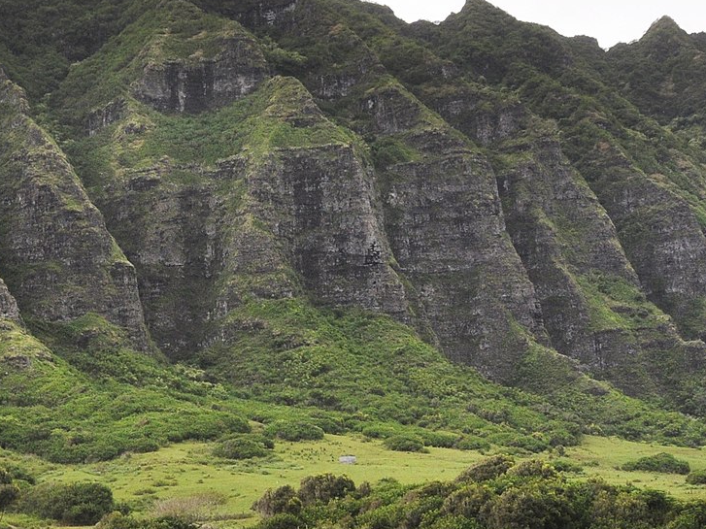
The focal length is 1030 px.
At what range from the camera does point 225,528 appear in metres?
69.0

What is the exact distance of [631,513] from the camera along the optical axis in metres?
65.5

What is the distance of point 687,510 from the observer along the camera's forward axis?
2578 inches

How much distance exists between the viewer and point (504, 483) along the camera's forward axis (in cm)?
6634

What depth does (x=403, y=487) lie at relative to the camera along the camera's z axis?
75.6 metres

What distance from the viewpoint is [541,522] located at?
205 ft
